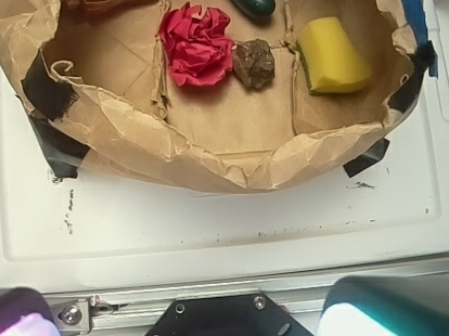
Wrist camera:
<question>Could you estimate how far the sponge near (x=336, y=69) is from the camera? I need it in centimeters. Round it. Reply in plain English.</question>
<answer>Relative to the camera, the sponge near (x=336, y=69) sits at a depth of 26 centimeters.</answer>
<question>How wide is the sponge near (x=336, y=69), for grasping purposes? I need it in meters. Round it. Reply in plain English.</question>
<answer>In reality, the sponge near (x=336, y=69) is 0.04 meters wide.</answer>
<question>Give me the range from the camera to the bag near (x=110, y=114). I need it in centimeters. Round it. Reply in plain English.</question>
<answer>The bag near (x=110, y=114) is at a depth of 17 centimeters.</answer>
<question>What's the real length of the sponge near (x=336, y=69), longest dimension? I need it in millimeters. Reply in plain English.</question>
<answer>In the real world, the longest dimension of the sponge near (x=336, y=69) is about 58 millimeters.</answer>
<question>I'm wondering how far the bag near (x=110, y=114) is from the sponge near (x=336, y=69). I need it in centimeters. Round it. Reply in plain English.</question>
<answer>In the real scene, the sponge near (x=336, y=69) and the bag near (x=110, y=114) are separated by 18 centimeters, point to point.</answer>
